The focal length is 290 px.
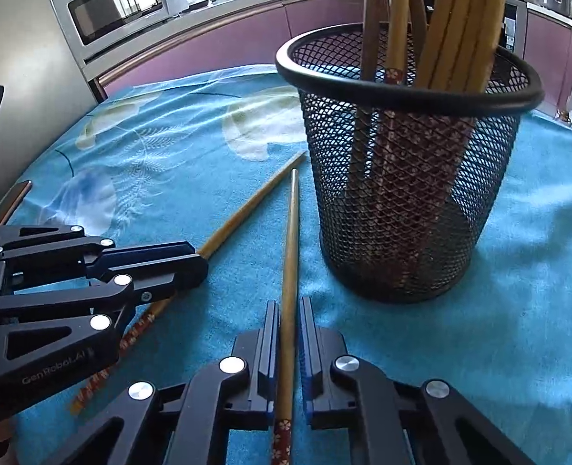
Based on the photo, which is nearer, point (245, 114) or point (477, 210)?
point (477, 210)

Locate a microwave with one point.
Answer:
[122, 7]

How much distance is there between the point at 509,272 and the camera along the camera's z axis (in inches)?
4.56

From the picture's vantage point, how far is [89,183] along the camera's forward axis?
0.255 meters

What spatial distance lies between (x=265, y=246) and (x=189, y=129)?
0.578ft

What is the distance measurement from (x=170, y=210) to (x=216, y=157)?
0.059 m

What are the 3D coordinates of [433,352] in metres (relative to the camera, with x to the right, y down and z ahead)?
(0.061, 0.050, 0.104)

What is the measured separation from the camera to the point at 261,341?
9.4 centimetres

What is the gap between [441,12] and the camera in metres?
0.078

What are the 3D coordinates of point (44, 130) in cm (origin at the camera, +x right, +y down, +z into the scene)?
(-47.4, -20.2, 40.3)

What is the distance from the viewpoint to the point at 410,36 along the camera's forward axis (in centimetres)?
9.5

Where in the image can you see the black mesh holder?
[408,202]

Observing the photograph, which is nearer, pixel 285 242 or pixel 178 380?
pixel 178 380

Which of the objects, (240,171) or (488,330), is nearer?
(488,330)

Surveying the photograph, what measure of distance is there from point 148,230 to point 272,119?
0.467 feet

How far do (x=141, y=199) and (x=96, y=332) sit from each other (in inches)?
6.09

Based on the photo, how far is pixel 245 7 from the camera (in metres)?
0.749

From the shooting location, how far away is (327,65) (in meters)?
0.105

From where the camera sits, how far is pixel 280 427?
9.2 centimetres
